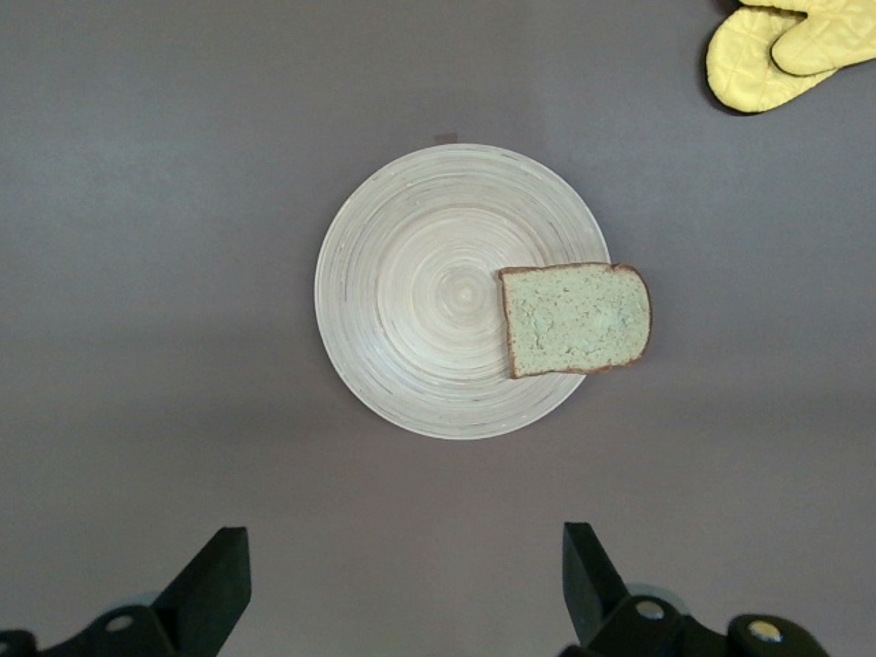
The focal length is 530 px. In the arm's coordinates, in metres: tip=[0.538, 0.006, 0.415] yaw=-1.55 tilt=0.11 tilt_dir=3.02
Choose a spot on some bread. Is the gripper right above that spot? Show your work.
Bread: at (579, 318)
Spot straight below the gripper: (438, 317)
Gap right in the picture ≈ 0.141 m
Gap up in the picture ≈ 0.004 m
Picture right, in the arm's axes = (cos(yaw), sin(yaw)) = (cos(-1.55), sin(-1.55)) = (0.021, -1.000)
Picture up, in the arm's axes = (-sin(yaw), cos(yaw)) = (1.000, 0.021)
Move = gap right × picture right + gap up × picture up = 0.141 × (0.021, -1.000) + 0.004 × (1.000, 0.021) = (0.007, -0.141) m
Target = tip + move = (0.538, 0.006) + (0.007, -0.141) = (0.545, -0.135) m
Distance to move = √(0.007² + (-0.141)²) = 0.141 m
Lined up (within 0.02 m)? 0.141 ≥ 0.02, so no
